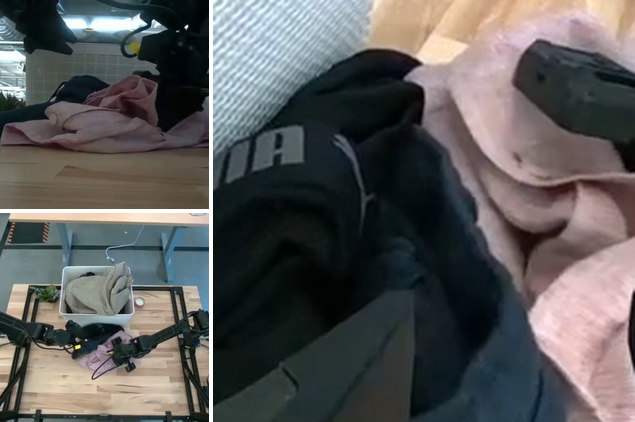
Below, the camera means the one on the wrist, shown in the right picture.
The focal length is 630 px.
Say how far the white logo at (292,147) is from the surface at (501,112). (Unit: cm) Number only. 8.2
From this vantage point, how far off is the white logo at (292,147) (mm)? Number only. 201
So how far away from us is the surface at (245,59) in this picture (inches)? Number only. 7.9
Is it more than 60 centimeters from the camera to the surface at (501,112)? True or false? False.
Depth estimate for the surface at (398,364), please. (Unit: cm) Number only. 9.2
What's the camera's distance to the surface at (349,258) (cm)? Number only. 19.4
